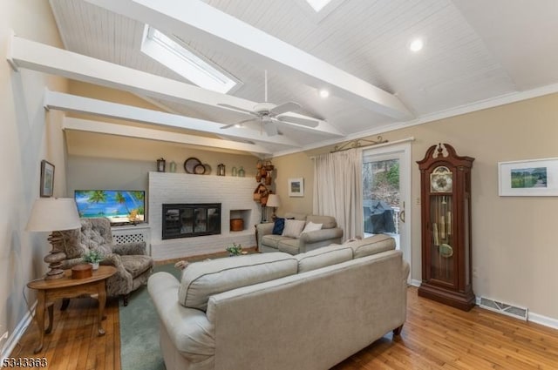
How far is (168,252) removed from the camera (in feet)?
17.2

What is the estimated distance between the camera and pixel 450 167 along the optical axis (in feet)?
9.91

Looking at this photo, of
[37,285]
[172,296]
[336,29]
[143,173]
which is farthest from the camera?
[143,173]

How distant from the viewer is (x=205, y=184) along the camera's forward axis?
235 inches

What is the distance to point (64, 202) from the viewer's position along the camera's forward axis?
2.23 metres

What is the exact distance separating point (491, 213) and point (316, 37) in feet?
9.51

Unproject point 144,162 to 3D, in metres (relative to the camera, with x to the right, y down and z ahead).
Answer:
(-2.99, -0.50, 5.50)

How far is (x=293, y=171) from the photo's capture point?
6.17m

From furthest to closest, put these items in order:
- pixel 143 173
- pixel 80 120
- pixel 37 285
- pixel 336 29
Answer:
pixel 143 173 → pixel 80 120 → pixel 336 29 → pixel 37 285

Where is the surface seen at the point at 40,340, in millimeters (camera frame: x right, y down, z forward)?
(-2004, 1311, 2084)

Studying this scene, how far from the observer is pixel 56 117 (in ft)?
12.4

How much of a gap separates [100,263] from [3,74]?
2.01 meters

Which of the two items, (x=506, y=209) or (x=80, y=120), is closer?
(x=506, y=209)

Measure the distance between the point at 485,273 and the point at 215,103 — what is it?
12.9 feet

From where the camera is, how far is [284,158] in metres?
6.47

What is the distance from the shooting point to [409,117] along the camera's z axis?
3.55 m

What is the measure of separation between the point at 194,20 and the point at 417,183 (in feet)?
11.2

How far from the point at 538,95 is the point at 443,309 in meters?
2.55

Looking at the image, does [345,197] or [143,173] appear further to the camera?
[143,173]

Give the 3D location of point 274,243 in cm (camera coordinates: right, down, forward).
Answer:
(-9, 115, 488)

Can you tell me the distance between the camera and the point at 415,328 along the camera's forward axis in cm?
245

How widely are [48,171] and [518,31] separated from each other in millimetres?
5254

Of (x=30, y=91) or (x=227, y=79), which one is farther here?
(x=227, y=79)
